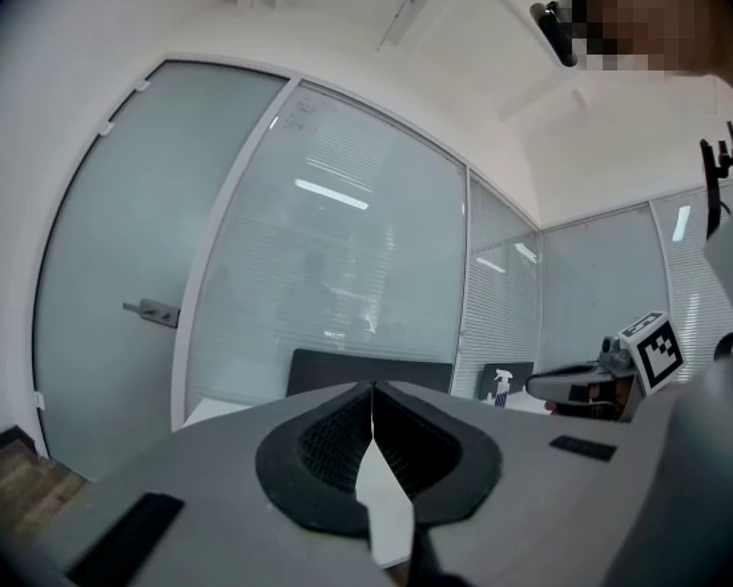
<question>Which one's further back, pixel (284, 234) or pixel (460, 241)? Format: JSON</question>
<answer>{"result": "pixel (460, 241)"}</answer>
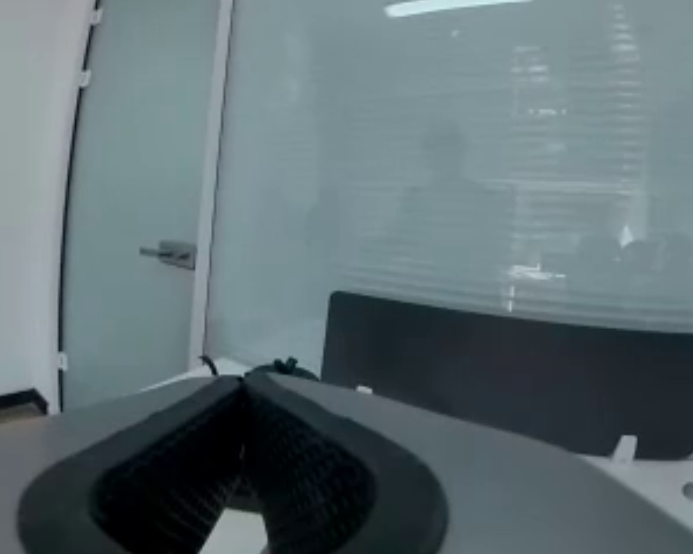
<question>Which one's further back, pixel (254, 3) or pixel (84, 324)? Format: JSON</question>
<answer>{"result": "pixel (84, 324)"}</answer>
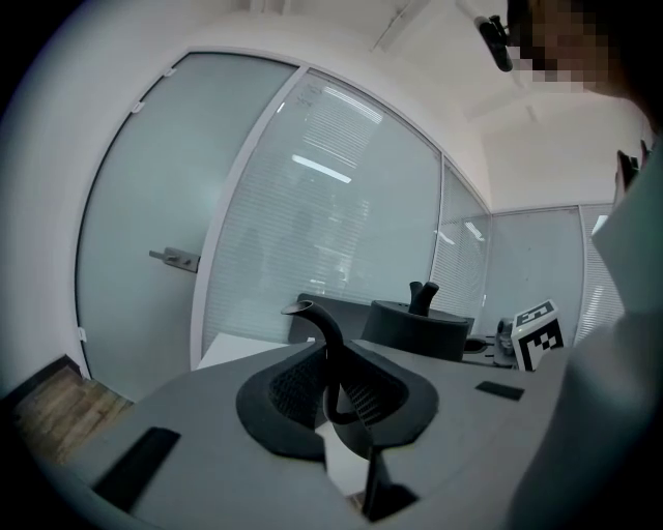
<question>Which one's further back, pixel (223, 239) or pixel (452, 150)? Format: JSON</question>
<answer>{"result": "pixel (452, 150)"}</answer>
